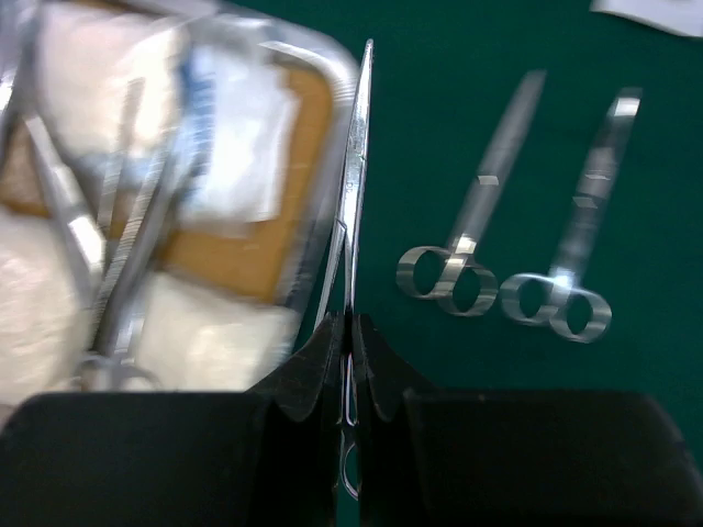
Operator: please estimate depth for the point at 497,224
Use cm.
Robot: 23.1
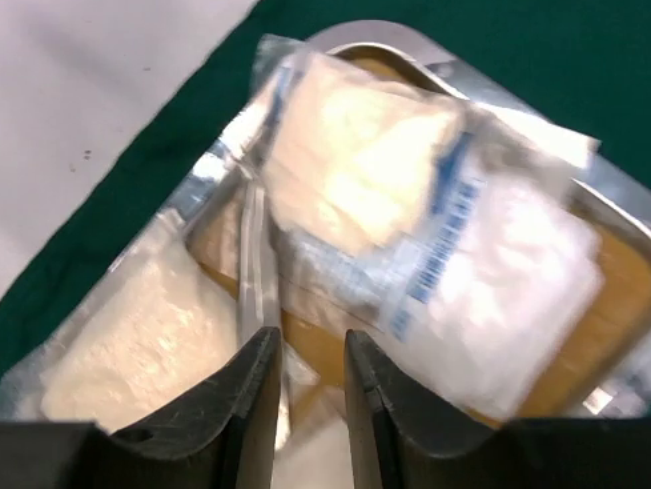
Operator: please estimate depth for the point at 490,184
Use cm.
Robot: 18.9
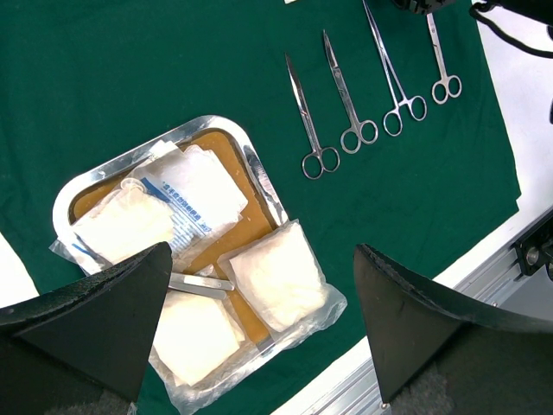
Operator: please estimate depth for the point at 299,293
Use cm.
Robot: 35.6
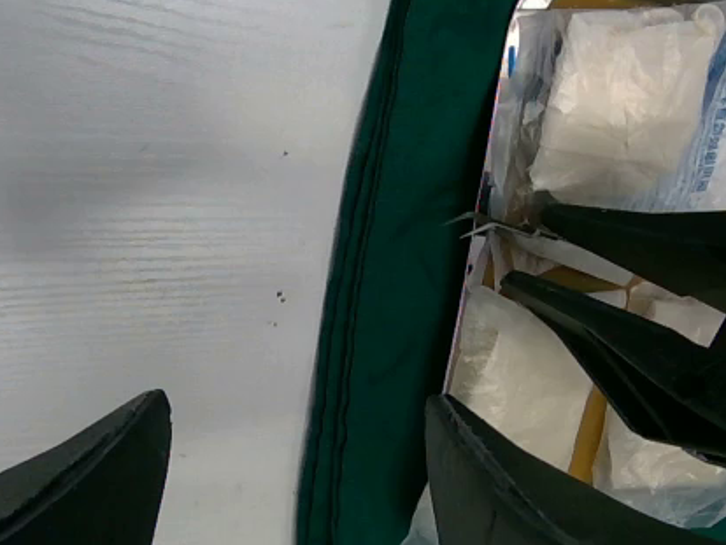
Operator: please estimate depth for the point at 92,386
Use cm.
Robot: 22.8
